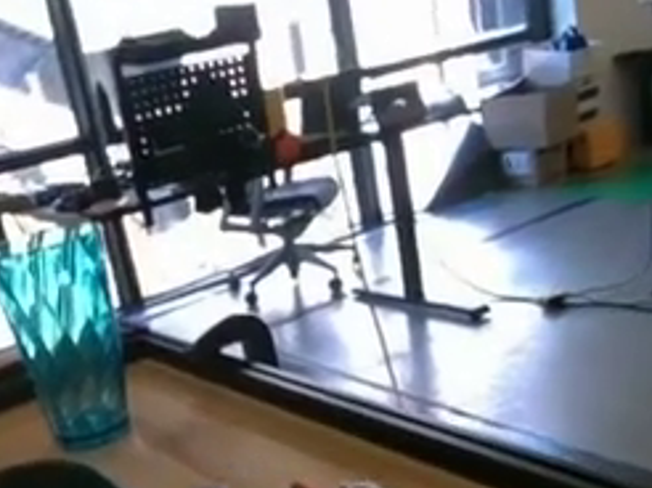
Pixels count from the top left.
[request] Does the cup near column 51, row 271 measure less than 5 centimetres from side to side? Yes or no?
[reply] No
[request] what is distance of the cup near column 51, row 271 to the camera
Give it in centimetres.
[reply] I'd say 61.7 centimetres.
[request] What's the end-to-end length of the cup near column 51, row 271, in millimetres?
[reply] That's around 166 millimetres.
